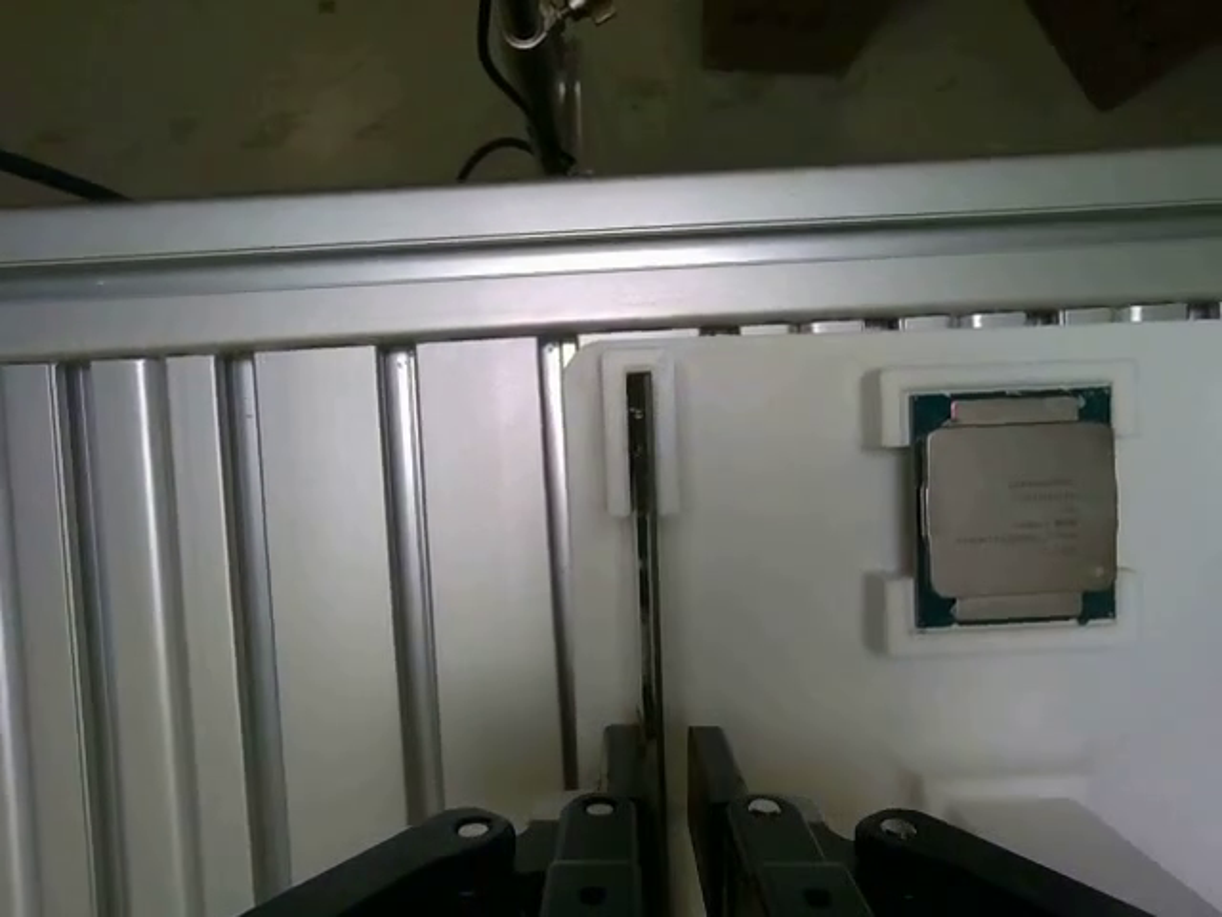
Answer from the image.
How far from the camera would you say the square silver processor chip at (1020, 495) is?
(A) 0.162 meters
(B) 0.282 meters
(A) 0.162 meters
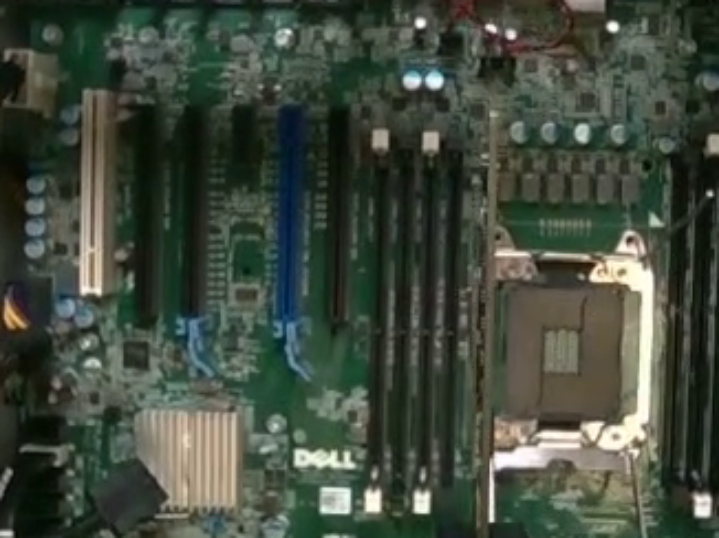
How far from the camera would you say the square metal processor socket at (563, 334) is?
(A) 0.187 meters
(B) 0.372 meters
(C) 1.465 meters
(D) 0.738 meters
(B) 0.372 meters
